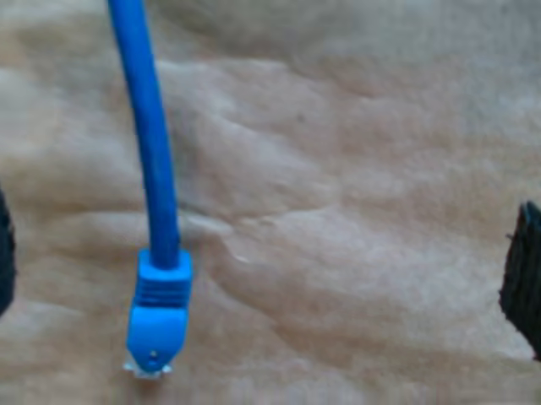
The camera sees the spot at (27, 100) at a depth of 0.12 m.
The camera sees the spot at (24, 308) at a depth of 0.13 m.
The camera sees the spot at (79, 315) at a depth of 0.13 m.
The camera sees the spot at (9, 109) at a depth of 0.12 m.
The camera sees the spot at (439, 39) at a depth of 0.12 m.
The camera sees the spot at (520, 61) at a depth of 0.12 m.
